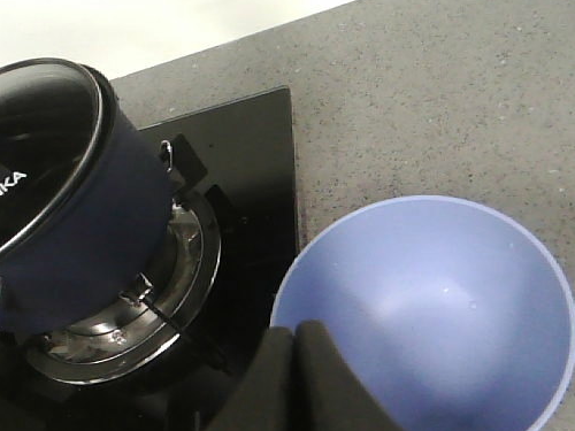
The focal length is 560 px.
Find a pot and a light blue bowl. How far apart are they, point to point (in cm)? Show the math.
Pot: at (47, 195), depth ≈ 30.4 cm
Light blue bowl: at (444, 305), depth ≈ 34.5 cm
Offset in the image plane ≈ 23.3 cm
Depth offset = 34.5 - 30.4 = 4.1 cm
Total distance = sqrt(offset in the image plane^2 + depth offset^2) = sqrt(23.3^2 + 4.1^2) = 23.7 cm
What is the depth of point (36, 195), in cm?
30.7
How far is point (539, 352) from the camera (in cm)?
27.8
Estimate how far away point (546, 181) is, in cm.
38.5
